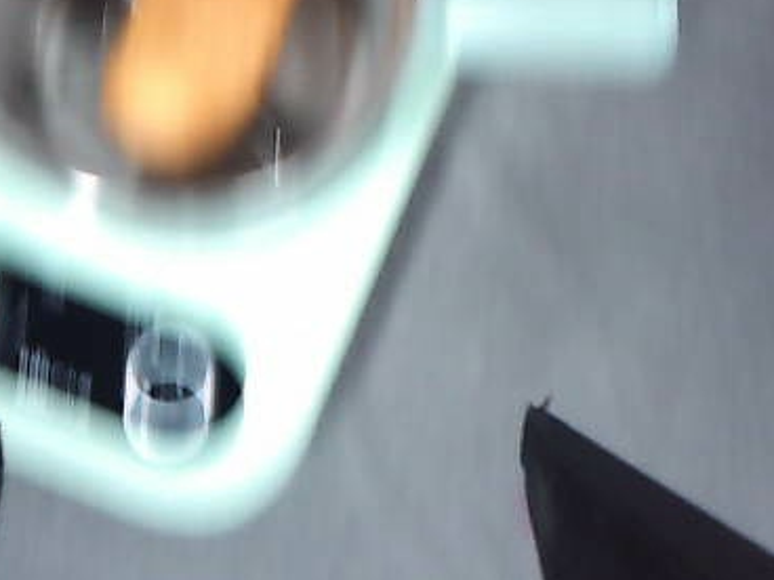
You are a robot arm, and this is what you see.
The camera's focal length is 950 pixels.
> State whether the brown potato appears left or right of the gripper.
Confirmed: left.
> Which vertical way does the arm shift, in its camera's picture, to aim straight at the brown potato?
Up, in its own frame.
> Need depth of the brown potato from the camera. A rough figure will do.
Roughly 29 centimetres from the viewpoint.
